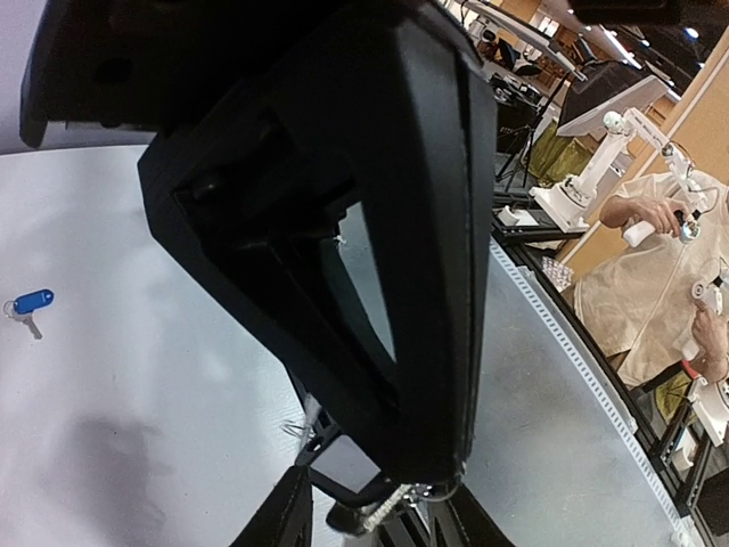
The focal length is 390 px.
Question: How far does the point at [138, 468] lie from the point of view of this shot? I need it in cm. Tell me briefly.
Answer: About 27.1 cm from the camera.

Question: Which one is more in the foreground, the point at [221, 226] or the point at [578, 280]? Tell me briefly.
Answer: The point at [221, 226] is the nearer one.

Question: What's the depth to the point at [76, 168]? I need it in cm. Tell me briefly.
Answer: It's about 46.1 cm away.

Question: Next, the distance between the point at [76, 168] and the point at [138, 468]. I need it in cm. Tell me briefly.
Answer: Around 43.8 cm, point to point.

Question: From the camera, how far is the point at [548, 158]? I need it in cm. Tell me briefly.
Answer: I'd estimate 345.8 cm.

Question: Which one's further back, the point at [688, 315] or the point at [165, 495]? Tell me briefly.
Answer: The point at [688, 315] is further.

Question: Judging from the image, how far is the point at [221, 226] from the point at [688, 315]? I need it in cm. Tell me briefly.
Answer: My estimate is 91.4 cm.

